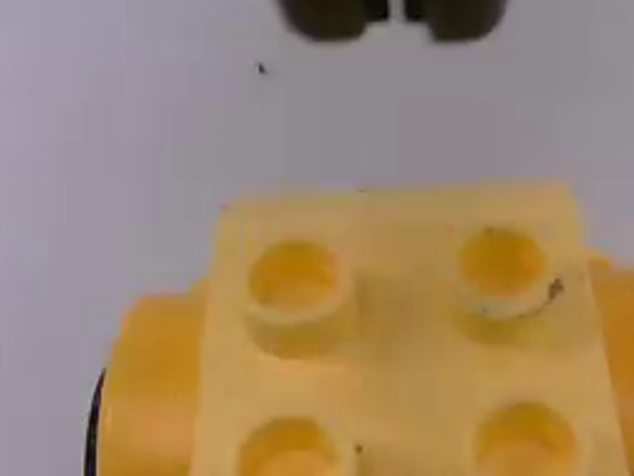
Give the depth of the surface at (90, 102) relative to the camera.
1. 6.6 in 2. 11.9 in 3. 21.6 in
1.

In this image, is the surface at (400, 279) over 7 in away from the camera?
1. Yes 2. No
2.

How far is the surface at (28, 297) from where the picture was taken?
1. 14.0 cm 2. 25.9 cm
1.

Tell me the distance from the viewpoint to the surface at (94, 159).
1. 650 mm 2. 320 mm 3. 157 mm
3.

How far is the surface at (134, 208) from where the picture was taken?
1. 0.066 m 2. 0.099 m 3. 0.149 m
3.

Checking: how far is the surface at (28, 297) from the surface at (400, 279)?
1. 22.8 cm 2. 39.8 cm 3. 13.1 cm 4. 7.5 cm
4.

